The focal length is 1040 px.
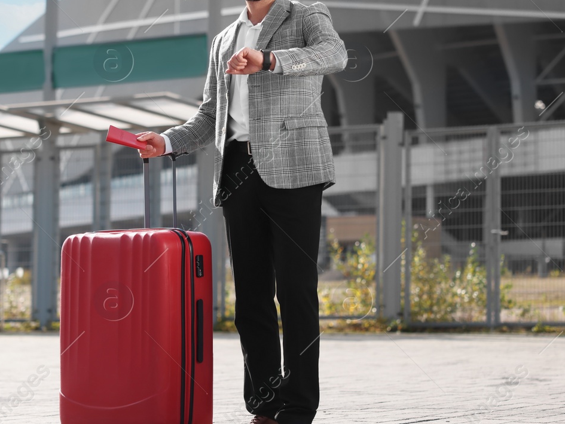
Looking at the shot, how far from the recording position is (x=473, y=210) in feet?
41.9

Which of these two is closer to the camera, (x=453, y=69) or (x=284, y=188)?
(x=284, y=188)

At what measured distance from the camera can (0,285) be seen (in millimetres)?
15110

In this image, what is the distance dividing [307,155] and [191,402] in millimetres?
968

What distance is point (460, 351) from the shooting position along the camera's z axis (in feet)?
31.1

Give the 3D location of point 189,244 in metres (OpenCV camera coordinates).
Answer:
(-0.33, 0.12, 3.71)

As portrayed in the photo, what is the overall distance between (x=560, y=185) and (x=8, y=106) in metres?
6.86

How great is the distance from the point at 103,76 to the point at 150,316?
37.8ft

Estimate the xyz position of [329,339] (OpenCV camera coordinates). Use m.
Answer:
(0.52, 1.40, 11.53)

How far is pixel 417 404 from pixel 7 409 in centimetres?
203

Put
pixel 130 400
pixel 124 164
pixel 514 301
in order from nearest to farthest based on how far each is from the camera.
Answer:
pixel 130 400 → pixel 514 301 → pixel 124 164

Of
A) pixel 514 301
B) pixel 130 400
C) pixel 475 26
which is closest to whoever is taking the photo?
pixel 130 400

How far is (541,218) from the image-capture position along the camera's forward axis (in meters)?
12.4

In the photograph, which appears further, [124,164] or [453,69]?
[453,69]

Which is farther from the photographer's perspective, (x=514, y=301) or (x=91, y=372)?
(x=514, y=301)

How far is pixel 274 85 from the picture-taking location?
382cm

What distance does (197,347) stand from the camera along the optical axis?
146 inches

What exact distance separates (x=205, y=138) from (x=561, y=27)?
20342 mm

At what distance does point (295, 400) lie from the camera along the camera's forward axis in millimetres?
3692

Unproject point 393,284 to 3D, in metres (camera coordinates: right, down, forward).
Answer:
(1.36, 0.89, 12.91)

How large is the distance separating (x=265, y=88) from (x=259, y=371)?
1049 mm

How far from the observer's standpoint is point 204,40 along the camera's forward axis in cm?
1374

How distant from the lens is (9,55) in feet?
48.9
